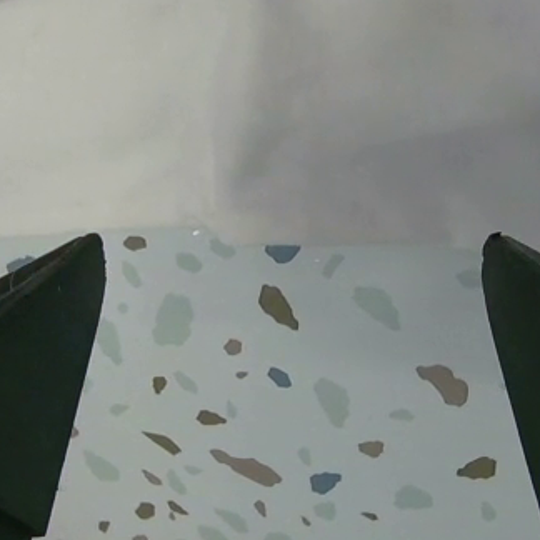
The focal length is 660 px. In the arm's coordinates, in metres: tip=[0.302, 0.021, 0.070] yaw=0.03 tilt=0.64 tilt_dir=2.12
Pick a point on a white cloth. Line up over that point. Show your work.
White cloth: pixel (454, 4)
Spot straight below the gripper: (362, 172)
Offset right in the image ≈ 0.025 m
Offset up in the image ≈ 0.051 m
Image right, in the arm's axes = (cos(yaw), sin(yaw)) = (cos(0.03), sin(0.03)) = (1.000, 0.030)
Image up, in the arm's axes = (-sin(yaw), cos(yaw)) = (-0.030, 1.000)
Move = offset right * image right + offset up * image up = 0.025 * (1.000, 0.030) + 0.051 * (-0.030, 1.000) = (0.023, 0.052) m
New position = tip + move = (0.302, 0.021) + (0.023, 0.052) = (0.325, 0.073) m
Distance to move = sqrt(0.023^2 + 0.052^2) = 0.057 m
Lined up to begin with (within 0.02 m)? 0.057 >= 0.02, so no
